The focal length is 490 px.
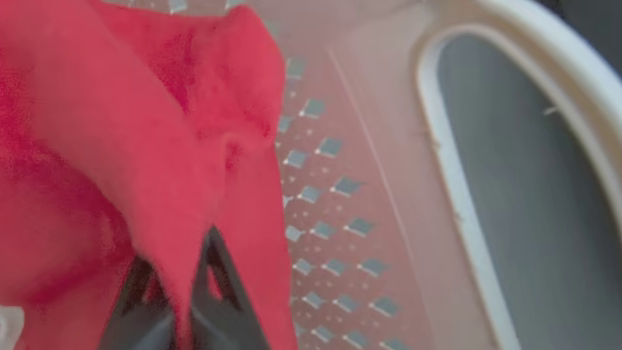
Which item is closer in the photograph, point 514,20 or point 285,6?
point 514,20

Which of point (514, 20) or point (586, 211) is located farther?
point (586, 211)

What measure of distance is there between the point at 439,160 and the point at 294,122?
0.042 meters

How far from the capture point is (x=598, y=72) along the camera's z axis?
9.1 centimetres

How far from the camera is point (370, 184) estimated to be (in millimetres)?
129

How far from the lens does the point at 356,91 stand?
12.3 centimetres

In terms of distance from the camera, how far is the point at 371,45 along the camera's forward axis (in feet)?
0.380

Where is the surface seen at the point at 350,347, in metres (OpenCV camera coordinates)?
(0.011, 0.051, 0.149)

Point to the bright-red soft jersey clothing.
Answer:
(37, 139)

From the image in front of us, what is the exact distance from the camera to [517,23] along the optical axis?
94mm

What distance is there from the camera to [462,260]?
0.118 meters

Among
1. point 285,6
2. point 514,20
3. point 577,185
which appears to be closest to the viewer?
point 514,20

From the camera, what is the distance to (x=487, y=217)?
36.5 centimetres

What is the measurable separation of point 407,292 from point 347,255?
0.062 ft

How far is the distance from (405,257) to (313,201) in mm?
31

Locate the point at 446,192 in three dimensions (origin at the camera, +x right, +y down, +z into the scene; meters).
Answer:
(0.028, 0.004, 0.115)

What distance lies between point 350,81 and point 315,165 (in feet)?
0.089

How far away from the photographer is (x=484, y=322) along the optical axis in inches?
4.66
